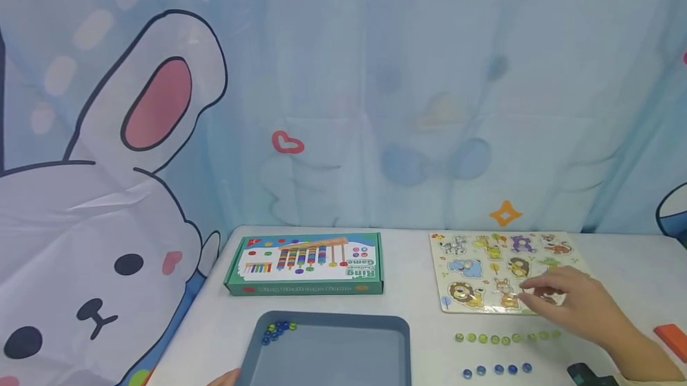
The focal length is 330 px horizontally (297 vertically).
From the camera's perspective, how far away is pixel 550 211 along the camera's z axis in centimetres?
70.3

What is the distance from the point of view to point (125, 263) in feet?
1.647

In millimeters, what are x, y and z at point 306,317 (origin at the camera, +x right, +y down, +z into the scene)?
(-70, 260, 603)

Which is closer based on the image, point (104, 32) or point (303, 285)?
point (104, 32)

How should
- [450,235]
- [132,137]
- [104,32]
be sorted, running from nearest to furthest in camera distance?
[104,32], [132,137], [450,235]

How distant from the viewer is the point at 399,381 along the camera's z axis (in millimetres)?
503

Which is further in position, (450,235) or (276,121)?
(450,235)

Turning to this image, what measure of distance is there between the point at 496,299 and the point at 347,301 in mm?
281

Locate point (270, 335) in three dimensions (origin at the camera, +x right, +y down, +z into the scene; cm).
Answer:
(-13.5, 29.2, 58.7)

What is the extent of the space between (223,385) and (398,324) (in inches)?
11.62

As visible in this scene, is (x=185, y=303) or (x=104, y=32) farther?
(x=185, y=303)

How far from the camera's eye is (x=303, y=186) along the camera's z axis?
2.470 ft

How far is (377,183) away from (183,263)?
1.397ft

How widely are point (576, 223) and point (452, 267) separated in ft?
0.986

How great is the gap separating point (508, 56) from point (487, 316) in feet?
1.567

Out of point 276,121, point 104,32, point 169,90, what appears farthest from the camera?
point 276,121

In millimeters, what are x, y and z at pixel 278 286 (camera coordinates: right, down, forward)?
(-131, 208, 647)

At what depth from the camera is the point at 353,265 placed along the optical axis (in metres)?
0.649

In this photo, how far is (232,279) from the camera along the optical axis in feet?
2.152

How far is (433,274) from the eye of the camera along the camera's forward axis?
2.177 feet

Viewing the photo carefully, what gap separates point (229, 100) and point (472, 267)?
597 mm

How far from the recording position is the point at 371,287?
63.5 centimetres

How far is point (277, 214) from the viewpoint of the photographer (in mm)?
829
